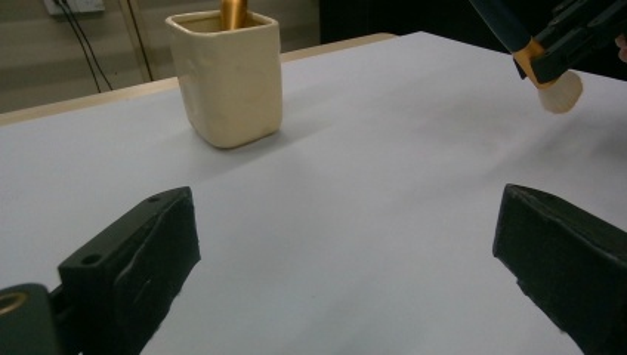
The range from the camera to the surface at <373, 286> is 19.9 centimeters.
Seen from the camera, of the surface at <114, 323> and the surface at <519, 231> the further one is the surface at <519, 231>.
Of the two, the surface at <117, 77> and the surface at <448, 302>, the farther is the surface at <117, 77>.
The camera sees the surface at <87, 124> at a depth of 35.0 centimeters.
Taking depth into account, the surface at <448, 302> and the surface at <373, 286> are 4.5 centimeters apart.
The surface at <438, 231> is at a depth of 23.6 centimeters.
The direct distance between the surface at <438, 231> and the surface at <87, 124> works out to 37.2 centimeters.
